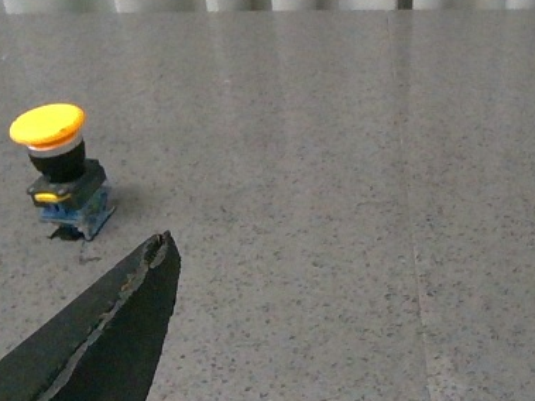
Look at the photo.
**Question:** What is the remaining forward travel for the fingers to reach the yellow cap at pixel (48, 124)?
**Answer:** 18.9 cm

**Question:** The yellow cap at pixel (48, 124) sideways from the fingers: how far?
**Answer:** Left: 17.0 cm

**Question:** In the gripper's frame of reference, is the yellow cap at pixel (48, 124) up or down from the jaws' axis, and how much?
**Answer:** Down: 8.6 cm

